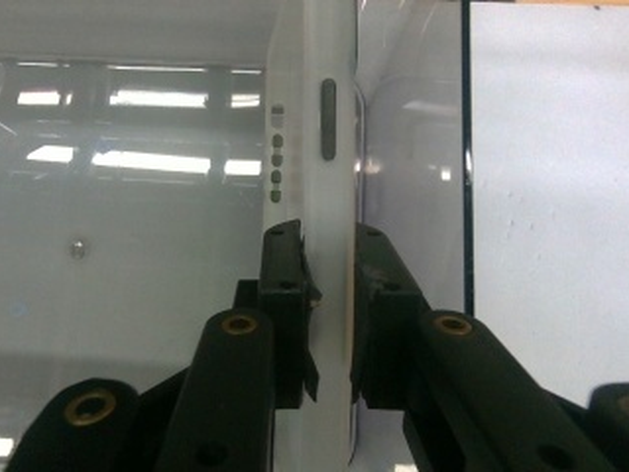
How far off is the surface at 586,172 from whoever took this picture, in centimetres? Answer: ~18.3 cm.
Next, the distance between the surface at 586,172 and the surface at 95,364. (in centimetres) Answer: ~21.2 cm.
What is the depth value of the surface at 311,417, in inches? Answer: ~3.4 in.
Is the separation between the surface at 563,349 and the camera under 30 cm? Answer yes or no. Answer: Yes.
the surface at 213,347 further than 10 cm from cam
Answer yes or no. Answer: No.
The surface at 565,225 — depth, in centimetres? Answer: ~17.9 cm.
